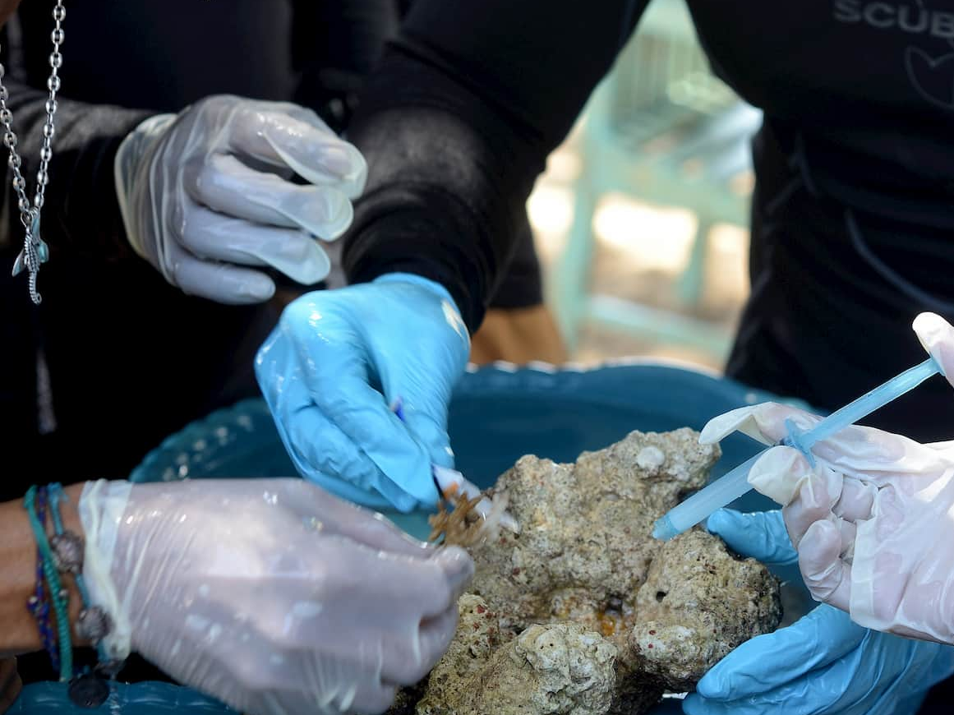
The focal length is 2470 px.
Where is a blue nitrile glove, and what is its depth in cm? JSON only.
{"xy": [813, 657], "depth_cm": 108.8}
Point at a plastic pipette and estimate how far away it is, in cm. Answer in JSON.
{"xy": [803, 443], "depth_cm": 115.0}
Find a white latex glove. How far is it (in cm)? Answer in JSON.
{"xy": [943, 515], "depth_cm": 112.1}
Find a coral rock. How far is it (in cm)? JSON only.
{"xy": [583, 610], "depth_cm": 115.5}
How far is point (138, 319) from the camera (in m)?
1.503
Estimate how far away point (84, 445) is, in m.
1.485
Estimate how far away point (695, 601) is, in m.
1.115
